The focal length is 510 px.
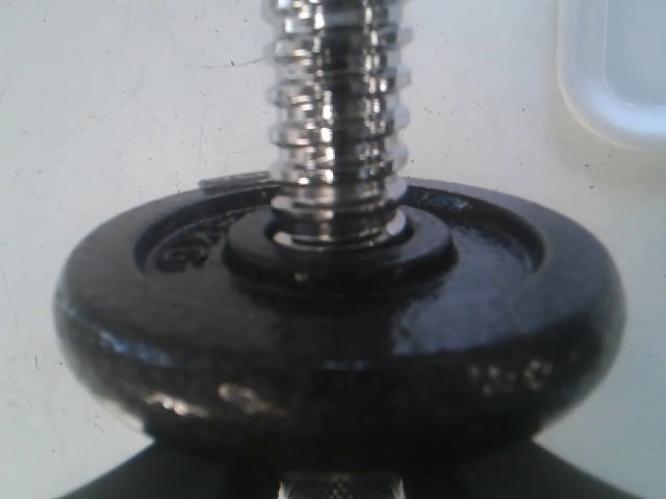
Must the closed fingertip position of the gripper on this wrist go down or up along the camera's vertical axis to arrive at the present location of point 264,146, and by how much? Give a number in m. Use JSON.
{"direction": "up", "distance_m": 0.067}

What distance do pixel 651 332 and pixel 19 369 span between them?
10.01 inches

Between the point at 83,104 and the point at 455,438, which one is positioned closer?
the point at 455,438

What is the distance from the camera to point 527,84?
20.3 cm

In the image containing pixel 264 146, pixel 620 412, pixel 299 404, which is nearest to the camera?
pixel 299 404

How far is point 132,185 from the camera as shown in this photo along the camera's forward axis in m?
0.229

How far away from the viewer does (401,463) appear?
64mm

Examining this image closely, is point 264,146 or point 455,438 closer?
point 455,438

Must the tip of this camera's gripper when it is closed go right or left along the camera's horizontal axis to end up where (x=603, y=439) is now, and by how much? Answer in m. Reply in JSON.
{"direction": "right", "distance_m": 0.094}

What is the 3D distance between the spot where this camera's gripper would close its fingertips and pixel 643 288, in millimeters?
130

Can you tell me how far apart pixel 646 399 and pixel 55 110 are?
0.272 meters

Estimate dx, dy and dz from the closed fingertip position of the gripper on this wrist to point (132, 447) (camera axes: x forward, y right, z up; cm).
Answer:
(9.2, -8.3, -5.9)

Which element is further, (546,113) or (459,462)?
(546,113)

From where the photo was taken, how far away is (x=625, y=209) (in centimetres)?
19.1

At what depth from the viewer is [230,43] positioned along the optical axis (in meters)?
0.232

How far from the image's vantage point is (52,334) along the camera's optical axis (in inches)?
8.87

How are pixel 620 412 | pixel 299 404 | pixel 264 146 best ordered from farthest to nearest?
pixel 264 146 > pixel 620 412 > pixel 299 404

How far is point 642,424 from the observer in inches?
7.10

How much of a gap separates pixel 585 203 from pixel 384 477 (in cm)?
16.3

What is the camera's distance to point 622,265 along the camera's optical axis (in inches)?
7.44

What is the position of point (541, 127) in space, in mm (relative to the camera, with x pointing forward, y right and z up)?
(200, 82, 38)

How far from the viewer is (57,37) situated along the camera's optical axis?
9.77 inches

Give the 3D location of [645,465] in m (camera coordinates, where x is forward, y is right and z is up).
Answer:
(0.178, 0.109, -0.083)

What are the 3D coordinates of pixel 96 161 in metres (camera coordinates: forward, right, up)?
(0.234, -0.107, 0.029)

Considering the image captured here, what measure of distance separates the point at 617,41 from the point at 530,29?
32 mm

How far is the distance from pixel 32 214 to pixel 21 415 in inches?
3.45

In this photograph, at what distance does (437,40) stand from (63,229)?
0.598 ft
